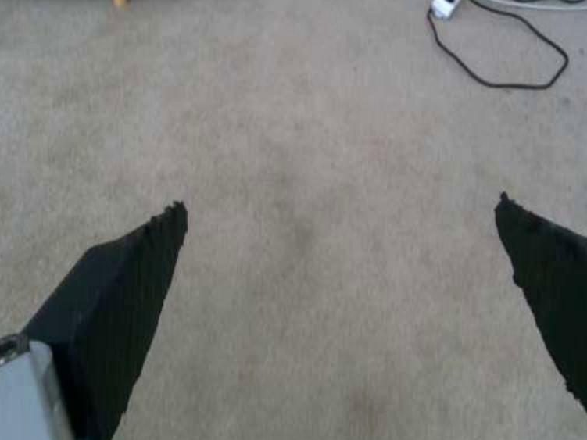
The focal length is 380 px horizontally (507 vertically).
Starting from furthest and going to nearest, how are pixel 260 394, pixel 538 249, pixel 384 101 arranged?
pixel 384 101, pixel 260 394, pixel 538 249

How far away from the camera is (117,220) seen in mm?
640

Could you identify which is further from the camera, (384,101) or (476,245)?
(384,101)

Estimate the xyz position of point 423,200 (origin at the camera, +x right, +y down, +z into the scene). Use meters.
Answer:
(0.225, -0.026, 0.652)

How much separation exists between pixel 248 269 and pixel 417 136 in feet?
1.301

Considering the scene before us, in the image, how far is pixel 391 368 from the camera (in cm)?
49.4

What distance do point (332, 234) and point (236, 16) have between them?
63.2 centimetres

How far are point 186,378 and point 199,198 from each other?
0.248 metres

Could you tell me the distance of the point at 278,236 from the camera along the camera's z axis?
616 mm

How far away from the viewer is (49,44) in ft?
3.130

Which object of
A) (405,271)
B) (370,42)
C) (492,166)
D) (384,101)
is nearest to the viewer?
(405,271)

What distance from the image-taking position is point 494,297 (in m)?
0.546

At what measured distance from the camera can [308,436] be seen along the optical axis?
17.84 inches

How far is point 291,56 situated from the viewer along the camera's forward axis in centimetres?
91.1

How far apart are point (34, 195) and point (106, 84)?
0.269 meters

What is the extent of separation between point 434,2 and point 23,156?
98.5cm

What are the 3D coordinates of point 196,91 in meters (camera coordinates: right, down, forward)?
(-0.210, -0.210, 0.839)

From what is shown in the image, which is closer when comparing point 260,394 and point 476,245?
point 260,394

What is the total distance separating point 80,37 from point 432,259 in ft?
3.040

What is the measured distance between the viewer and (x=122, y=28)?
0.995 metres

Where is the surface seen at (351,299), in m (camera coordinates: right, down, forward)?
(0.084, 0.087, 0.551)

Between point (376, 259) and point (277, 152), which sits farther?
point (277, 152)

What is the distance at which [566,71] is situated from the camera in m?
0.864
